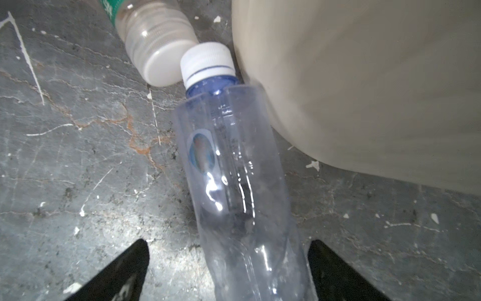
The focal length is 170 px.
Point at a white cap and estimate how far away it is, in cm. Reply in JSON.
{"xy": [206, 61], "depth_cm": 8.9}
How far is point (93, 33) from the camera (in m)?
0.128
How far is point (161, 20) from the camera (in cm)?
8.6
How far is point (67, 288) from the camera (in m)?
0.122
